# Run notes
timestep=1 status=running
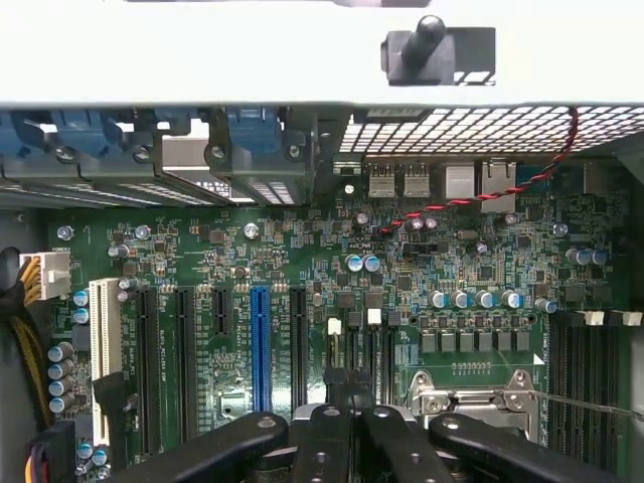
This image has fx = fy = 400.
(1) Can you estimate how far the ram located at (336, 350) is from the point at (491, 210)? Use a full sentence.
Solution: A string stretched from the point at (491, 210) to the ram located at (336, 350) would measure 104 millimeters.
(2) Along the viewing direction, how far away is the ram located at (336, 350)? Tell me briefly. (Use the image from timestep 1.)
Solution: The depth of the ram located at (336, 350) is 206 millimeters.
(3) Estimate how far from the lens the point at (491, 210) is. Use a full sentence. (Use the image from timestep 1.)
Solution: The photo places the point at (491, 210) at a depth of 190 millimeters.
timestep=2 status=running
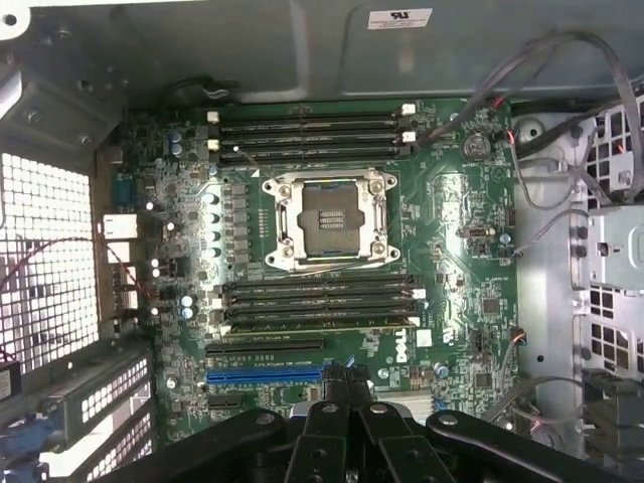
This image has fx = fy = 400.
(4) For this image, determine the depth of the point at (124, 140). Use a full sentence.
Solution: Relative to the camera, the point at (124, 140) sits at a depth of 293 millimeters.
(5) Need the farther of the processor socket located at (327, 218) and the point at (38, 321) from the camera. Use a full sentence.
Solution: Of the processor socket located at (327, 218) and the point at (38, 321), the more remote from the camera is the processor socket located at (327, 218).
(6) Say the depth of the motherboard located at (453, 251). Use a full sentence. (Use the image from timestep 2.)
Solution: The range from the camera to the motherboard located at (453, 251) is 309 millimeters.
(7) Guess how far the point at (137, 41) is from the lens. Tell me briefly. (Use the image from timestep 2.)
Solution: The scene depth at the point at (137, 41) is 210 millimeters.
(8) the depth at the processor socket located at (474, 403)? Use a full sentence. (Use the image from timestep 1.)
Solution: The scene depth at the processor socket located at (474, 403) is 217 millimeters.
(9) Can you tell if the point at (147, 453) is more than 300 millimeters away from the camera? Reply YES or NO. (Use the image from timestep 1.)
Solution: NO
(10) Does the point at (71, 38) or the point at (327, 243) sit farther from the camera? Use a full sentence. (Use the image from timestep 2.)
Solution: Ranking the point at (71, 38) and the point at (327, 243) by depth, the farther comes out as the point at (327, 243).
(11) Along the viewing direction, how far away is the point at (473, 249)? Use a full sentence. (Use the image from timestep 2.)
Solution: The z-distance from the camera to the point at (473, 249) is 309 millimeters.
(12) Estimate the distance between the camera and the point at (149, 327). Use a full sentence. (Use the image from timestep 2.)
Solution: The camera is separated from the point at (149, 327) by 308 millimeters.
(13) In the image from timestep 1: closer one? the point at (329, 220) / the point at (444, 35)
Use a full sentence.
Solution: Comparing the point at (329, 220) and the point at (444, 35), the smaller distance from the camera belongs to the point at (444, 35).
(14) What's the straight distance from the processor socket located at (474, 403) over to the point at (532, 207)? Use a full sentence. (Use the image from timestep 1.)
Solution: The estimated distance from the point at (532, 207) to the processor socket located at (474, 403) is 113 millimeters.
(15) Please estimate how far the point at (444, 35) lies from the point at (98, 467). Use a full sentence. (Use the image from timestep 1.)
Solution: Taking depth into account, the point at (444, 35) and the point at (98, 467) are 263 millimeters apart.
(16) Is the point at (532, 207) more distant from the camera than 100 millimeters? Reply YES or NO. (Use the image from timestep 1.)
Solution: YES
